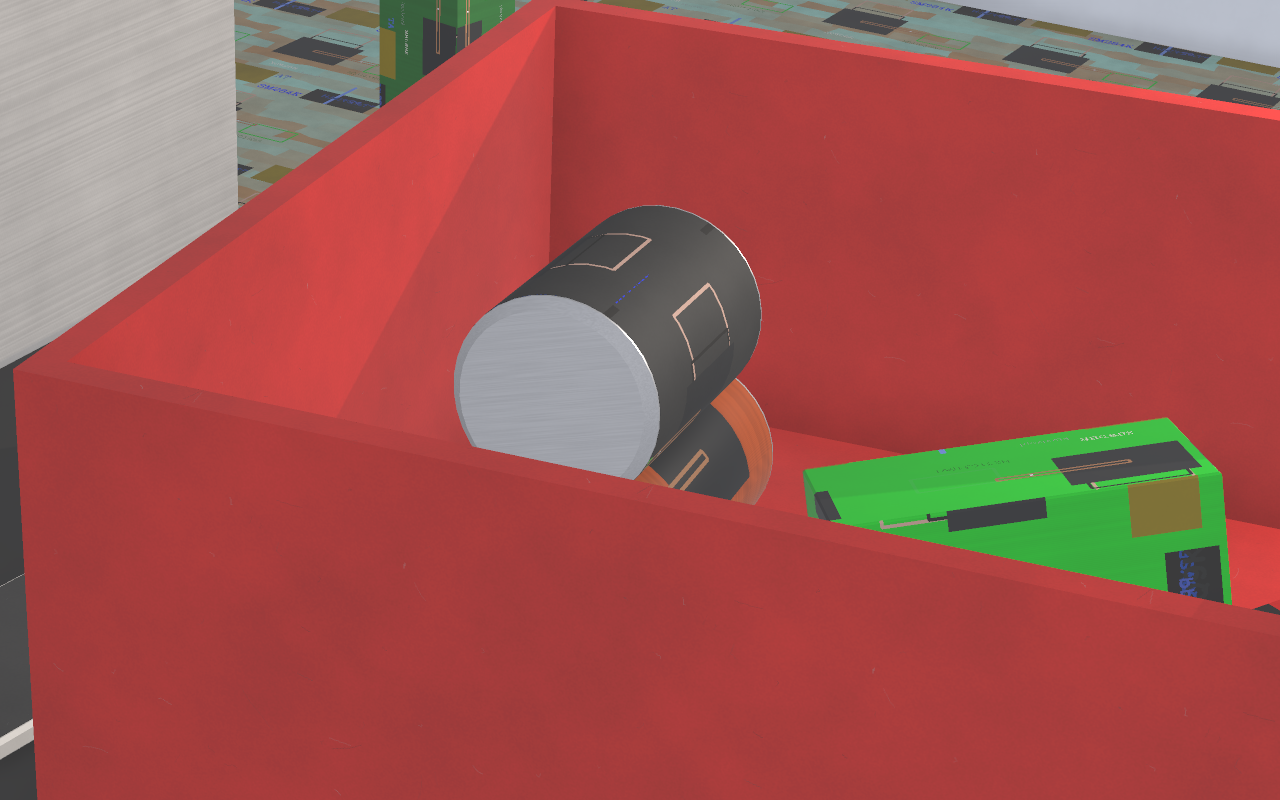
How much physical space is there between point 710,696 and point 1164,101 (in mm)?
395

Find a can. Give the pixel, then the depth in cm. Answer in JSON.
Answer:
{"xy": [611, 344], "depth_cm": 99.7}

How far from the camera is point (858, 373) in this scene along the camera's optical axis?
124.6 cm

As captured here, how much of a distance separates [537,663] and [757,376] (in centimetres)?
40.3

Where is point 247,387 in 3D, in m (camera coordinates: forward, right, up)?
(1.030, -0.132, 0.004)

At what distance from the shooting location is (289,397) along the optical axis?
1.06m

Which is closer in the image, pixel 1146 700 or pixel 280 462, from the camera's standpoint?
pixel 1146 700

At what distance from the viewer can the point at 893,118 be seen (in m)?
1.20

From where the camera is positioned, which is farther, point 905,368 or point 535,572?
point 905,368

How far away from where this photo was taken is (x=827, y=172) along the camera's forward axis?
3.987ft

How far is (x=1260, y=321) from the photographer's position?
3.850ft

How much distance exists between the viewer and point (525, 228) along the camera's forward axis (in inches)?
49.03

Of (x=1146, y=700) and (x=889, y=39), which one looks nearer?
(x=1146, y=700)

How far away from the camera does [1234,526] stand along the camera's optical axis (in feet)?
3.95

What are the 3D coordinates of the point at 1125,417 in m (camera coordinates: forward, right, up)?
(1.210, 0.192, -0.007)

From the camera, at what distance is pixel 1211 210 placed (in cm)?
116.3

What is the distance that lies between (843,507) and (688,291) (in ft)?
0.30

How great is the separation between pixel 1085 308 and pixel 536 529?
40.2cm
